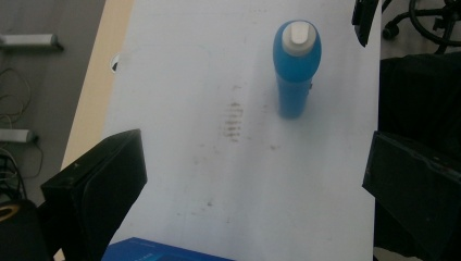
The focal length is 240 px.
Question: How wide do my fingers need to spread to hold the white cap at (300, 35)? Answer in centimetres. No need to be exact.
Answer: Approximately 3 centimetres.

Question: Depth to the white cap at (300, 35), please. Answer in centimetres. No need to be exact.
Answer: Estimated at 23 centimetres.

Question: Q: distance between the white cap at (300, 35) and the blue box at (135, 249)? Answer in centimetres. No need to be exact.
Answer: It comes to 37 centimetres.

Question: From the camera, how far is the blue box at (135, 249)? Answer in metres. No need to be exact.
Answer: Approximately 0.36 metres.

